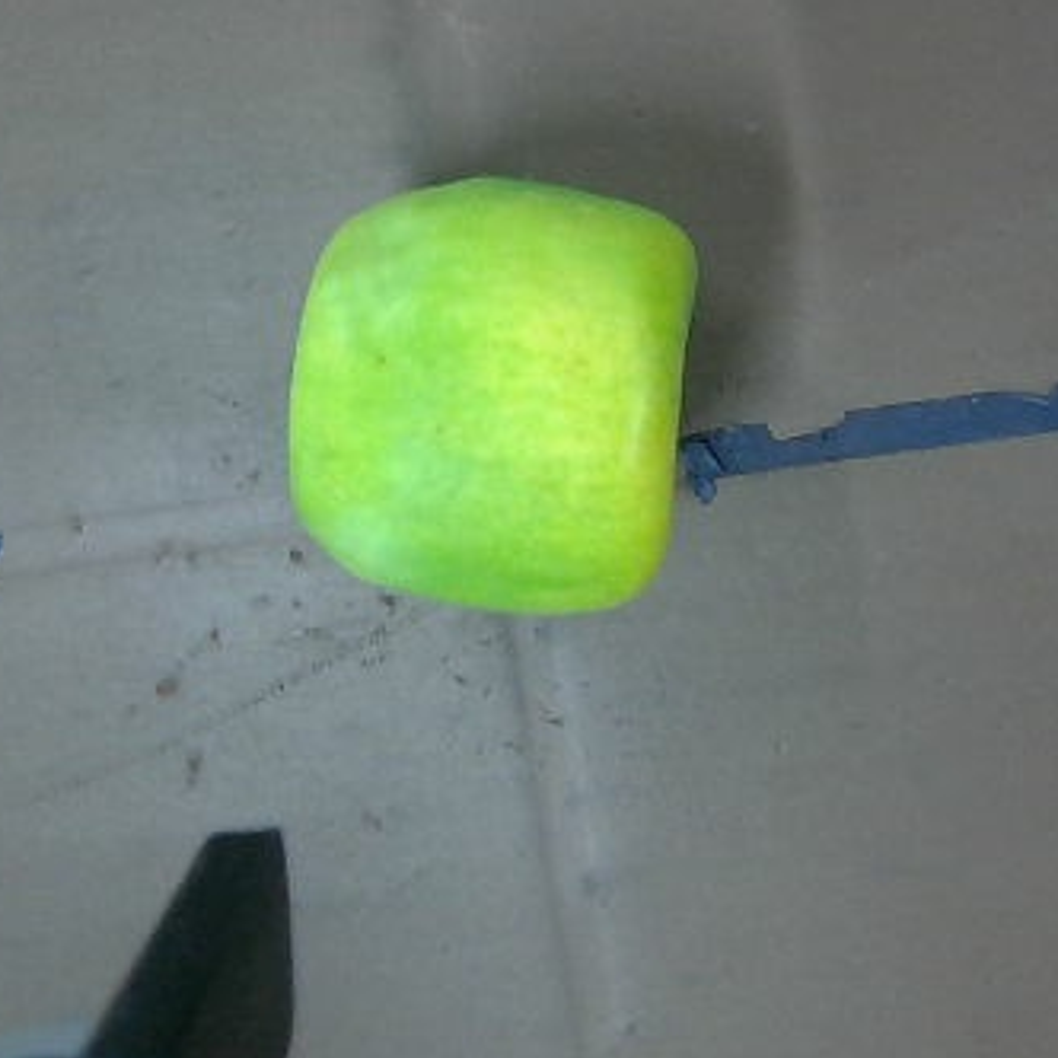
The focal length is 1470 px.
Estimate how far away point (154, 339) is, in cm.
30.9
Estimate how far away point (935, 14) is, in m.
0.291
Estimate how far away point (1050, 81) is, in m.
0.292
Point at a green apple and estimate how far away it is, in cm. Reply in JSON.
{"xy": [492, 345], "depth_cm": 23.4}
